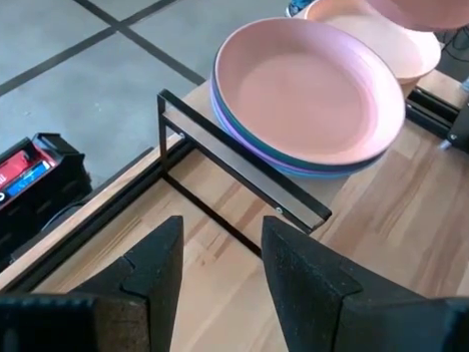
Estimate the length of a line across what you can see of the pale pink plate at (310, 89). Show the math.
Real size: about 19.0 cm
Edge pixels: (215, 74), (403, 108)
Apparent size = sqrt((403 - 215)^2 + (108 - 74)^2) = 191 px
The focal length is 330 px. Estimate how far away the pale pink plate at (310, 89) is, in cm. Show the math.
Depth = focal length * real size / apparent size = 330 * 19.0 / 191 = 32.8 cm
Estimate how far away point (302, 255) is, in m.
0.076
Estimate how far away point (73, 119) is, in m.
1.633
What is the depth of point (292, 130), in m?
0.319
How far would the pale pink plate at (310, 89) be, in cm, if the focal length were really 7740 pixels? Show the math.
Depth = focal length * real size / apparent size = 7740 * 19.0 / 191 = 769.9 cm
